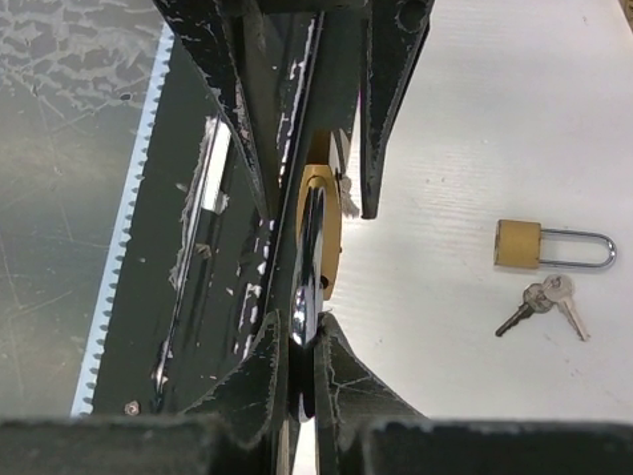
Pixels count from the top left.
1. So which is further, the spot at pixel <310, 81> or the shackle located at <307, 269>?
the spot at pixel <310, 81>
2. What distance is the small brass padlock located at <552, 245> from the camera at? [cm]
33.8 centimetres
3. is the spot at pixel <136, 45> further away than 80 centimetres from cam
nope
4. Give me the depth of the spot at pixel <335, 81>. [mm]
398 millimetres
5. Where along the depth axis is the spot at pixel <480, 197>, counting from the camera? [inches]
13.9 inches
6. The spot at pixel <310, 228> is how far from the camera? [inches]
5.9 inches
